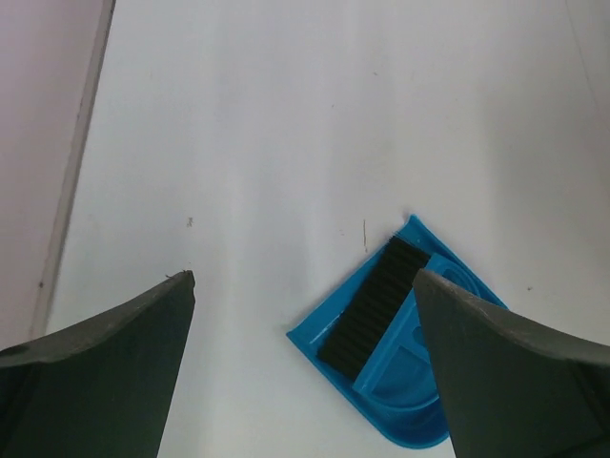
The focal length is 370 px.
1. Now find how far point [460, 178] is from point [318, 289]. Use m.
0.140m.
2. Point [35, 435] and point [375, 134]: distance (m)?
0.289m.
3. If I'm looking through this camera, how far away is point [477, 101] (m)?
0.308m.
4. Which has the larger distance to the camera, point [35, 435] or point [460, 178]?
Point [460, 178].
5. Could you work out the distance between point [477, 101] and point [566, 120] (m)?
0.070m.
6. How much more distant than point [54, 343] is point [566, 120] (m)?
0.215m.
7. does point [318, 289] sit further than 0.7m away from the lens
No.
